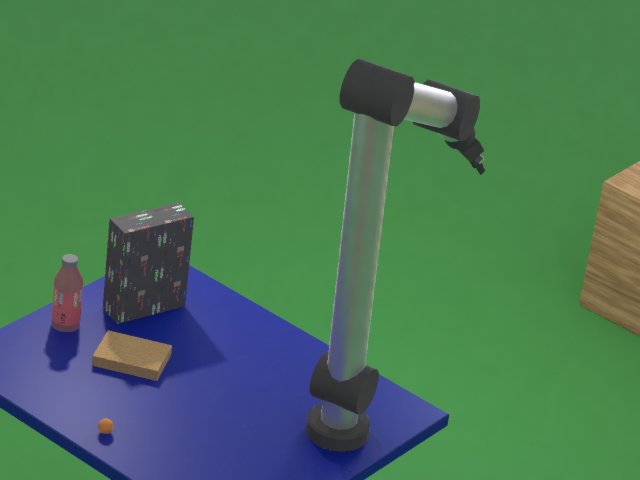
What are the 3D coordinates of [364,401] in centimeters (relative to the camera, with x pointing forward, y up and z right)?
(447.1, -29.5, 8.1)

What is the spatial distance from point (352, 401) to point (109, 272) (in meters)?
0.61

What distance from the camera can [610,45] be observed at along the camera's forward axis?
297.07 inches

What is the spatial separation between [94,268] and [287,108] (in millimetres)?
1043

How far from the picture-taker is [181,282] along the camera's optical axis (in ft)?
15.78

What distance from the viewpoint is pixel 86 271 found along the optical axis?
6.15 meters

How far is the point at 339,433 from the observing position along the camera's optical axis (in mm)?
4490

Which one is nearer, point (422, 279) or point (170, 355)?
point (170, 355)

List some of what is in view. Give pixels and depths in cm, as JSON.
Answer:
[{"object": "bottle", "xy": [67, 295], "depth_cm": 468.3}]

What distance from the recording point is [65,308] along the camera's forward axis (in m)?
4.70

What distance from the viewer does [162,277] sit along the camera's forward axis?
4.78m

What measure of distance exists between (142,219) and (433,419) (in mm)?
678

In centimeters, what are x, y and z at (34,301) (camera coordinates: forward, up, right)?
(601.0, -15.1, -70.0)

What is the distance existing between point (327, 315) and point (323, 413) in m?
1.60

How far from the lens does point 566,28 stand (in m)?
7.61

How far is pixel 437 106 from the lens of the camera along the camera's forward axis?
4.35 meters

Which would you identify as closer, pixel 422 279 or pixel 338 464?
pixel 338 464
